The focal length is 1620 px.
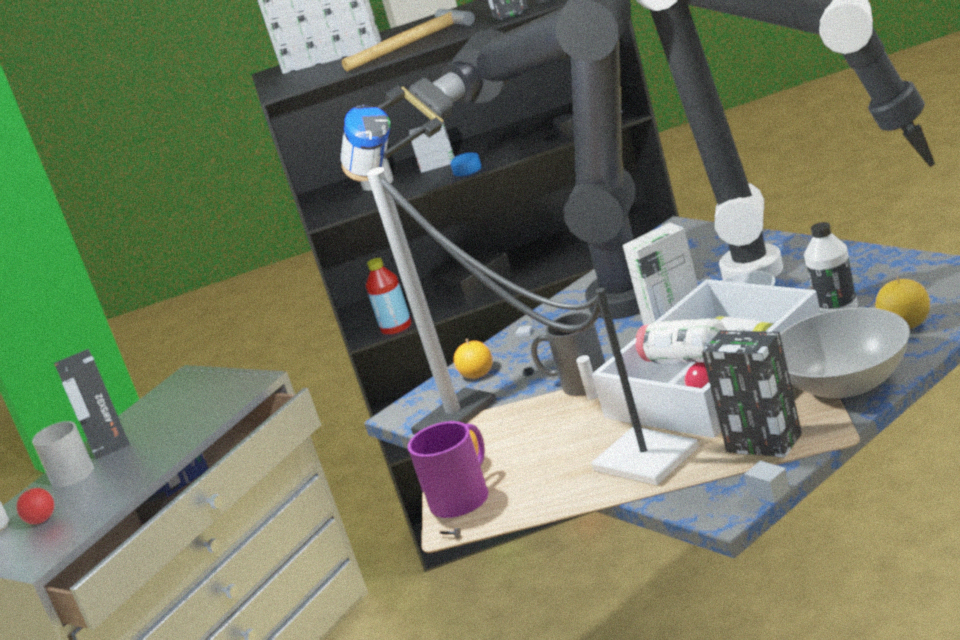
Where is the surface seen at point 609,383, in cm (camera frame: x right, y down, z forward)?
(18.9, 9.2, 236.0)

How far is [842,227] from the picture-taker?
4.597 m

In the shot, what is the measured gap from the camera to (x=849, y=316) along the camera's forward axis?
2358mm

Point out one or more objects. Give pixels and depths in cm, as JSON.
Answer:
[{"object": "box", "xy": [660, 270], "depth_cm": 252.8}, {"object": "mug", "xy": [570, 353], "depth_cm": 245.4}]

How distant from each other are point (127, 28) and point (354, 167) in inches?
107.64

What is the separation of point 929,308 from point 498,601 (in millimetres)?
1356

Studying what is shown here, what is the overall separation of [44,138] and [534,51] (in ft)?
10.005

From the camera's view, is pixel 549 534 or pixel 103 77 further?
pixel 103 77

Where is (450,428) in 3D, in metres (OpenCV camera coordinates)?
(-0.042, 0.154, 2.304)

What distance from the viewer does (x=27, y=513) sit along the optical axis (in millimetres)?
3011

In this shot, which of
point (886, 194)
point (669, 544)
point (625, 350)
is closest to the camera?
point (625, 350)

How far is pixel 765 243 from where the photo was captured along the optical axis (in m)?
2.718

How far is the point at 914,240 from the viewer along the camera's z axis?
439.8 centimetres

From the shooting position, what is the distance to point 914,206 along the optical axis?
4.590 metres

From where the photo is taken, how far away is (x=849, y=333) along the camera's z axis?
235.9 centimetres

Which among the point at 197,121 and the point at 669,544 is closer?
the point at 669,544

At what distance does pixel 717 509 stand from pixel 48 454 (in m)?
1.527

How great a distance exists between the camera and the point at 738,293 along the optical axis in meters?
2.515
